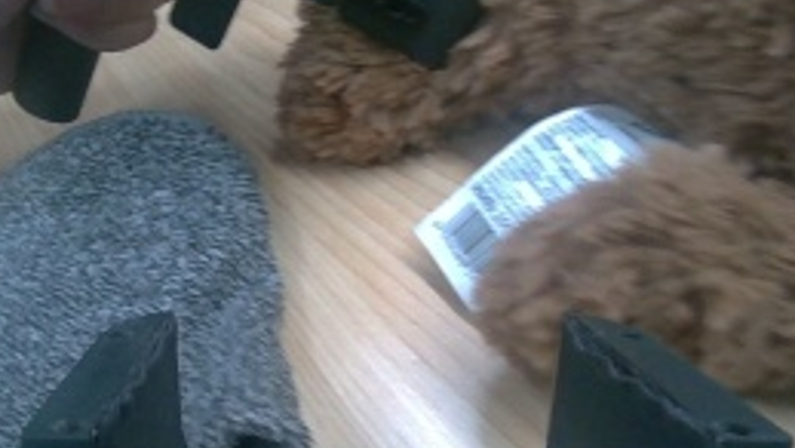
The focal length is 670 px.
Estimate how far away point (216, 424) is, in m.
0.131
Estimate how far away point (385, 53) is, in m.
0.208
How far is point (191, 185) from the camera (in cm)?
19.5
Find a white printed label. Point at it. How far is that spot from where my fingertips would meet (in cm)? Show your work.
Where the fingertips would meet: at (361, 360), depth: about 11.2 cm
White printed label: at (569, 151), depth: about 16.9 cm
Ahead = object depth - fingertip depth = 16.9 - 11.2 = 5.7 cm
Right of the fingertips: about 5.7 cm
Down from the fingertips: about -5.0 cm
Total distance = sqrt(ahead^2 + right^2 + down^2) = sqrt(5.7^2 + 5.7^2 + (-5.0)^2) = 9.5 cm
